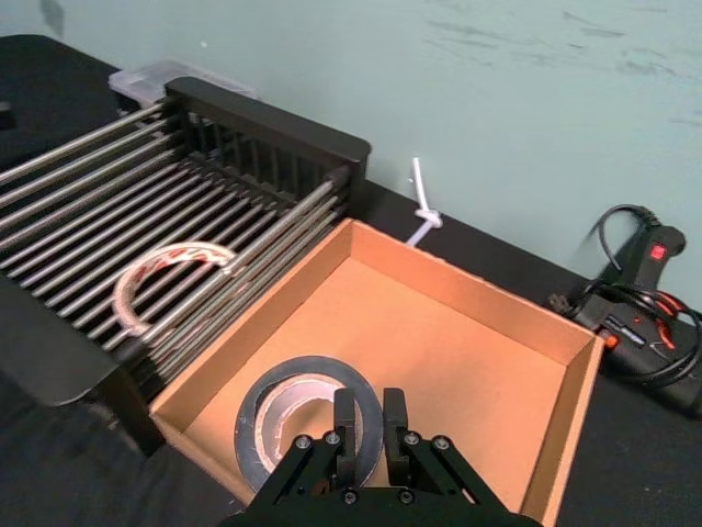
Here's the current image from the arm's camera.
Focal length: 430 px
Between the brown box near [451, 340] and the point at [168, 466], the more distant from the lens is the brown box near [451, 340].
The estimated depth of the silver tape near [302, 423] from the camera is 10in.
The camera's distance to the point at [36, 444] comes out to 10in.
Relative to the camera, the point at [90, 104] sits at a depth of 21in.
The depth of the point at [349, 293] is 13in.
